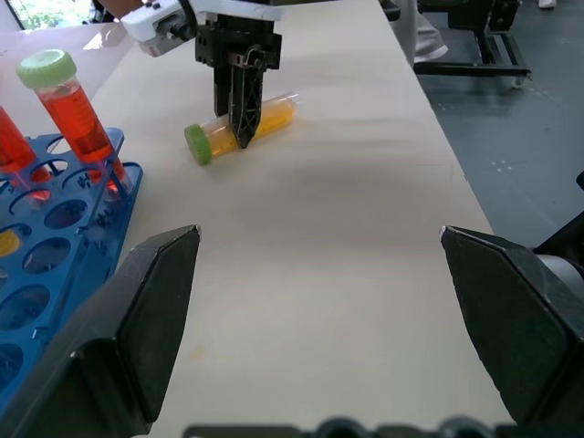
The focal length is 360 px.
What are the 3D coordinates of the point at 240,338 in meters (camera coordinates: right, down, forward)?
(-0.031, 0.070, 0.217)

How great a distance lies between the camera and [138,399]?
64 millimetres

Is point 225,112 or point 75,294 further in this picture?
point 225,112

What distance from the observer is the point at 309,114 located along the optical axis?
384 mm

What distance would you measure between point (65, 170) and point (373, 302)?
0.818ft

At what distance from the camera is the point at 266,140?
1.177 ft

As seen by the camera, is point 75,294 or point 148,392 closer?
point 148,392

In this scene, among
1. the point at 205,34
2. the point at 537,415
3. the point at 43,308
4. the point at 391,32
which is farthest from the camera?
the point at 391,32

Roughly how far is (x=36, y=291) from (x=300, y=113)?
0.288 m

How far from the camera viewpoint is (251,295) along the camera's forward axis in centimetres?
23.7

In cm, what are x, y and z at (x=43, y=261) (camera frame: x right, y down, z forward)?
(-15.7, 2.5, 22.3)

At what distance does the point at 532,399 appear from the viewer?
6.5cm

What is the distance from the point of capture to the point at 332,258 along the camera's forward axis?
250 mm

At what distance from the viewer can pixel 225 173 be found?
330mm

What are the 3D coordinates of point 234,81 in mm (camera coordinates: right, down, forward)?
(-49, -119, 302)

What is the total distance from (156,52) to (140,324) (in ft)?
0.848

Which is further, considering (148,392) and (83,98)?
(83,98)

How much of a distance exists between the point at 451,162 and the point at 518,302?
265 millimetres

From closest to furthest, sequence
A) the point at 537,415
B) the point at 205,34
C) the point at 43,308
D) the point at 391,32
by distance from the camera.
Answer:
the point at 537,415, the point at 43,308, the point at 205,34, the point at 391,32

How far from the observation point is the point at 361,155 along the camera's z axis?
0.327m

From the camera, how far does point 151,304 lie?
0.067 m

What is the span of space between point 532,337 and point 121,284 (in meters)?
0.077

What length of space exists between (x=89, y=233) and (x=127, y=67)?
39.1 centimetres
